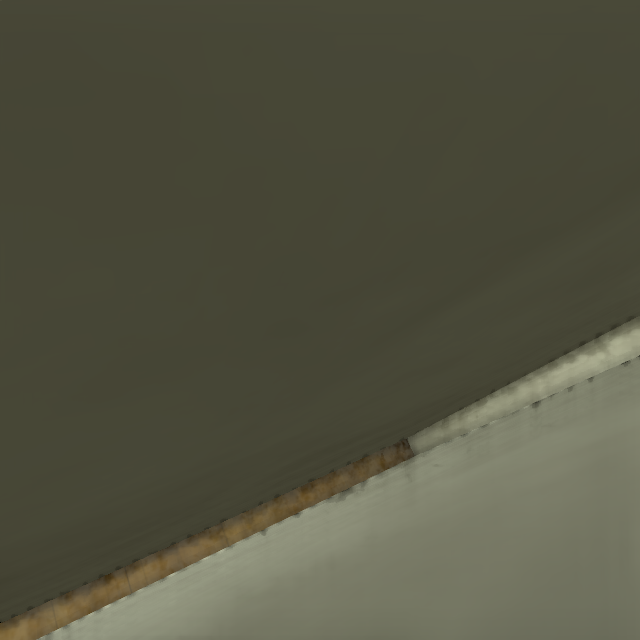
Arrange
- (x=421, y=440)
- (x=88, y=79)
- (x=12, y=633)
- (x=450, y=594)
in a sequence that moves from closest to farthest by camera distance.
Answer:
1. (x=88, y=79)
2. (x=450, y=594)
3. (x=12, y=633)
4. (x=421, y=440)

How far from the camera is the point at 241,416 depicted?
0.318m

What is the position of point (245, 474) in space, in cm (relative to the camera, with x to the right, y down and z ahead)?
(-10.5, 21.8, 66.7)

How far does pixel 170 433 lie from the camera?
10.94 inches

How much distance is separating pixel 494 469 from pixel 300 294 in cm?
22.0

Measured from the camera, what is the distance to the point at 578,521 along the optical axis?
12.4cm

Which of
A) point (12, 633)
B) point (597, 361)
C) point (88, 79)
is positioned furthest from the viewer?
point (12, 633)

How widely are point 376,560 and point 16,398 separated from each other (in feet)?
0.496

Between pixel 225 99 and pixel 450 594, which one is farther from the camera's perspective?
pixel 450 594

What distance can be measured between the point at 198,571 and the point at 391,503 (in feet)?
2.206

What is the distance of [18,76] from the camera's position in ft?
0.213

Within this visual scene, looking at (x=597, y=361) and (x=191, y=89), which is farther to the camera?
(x=597, y=361)

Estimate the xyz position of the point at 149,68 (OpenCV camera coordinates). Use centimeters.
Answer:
(-2.6, -3.8, 7.2)

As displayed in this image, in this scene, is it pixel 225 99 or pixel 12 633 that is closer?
pixel 225 99

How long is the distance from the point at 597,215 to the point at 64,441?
0.933 ft

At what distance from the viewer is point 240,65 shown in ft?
0.257

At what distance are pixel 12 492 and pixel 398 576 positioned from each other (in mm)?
209

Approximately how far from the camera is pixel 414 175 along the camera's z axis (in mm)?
133

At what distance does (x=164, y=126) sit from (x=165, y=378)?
0.130 metres

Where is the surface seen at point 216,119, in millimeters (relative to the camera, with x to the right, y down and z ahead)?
(-19, -37, 86)

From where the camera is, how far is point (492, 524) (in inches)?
6.52

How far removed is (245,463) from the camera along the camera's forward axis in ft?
1.823

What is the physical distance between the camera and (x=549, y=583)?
0.308 ft
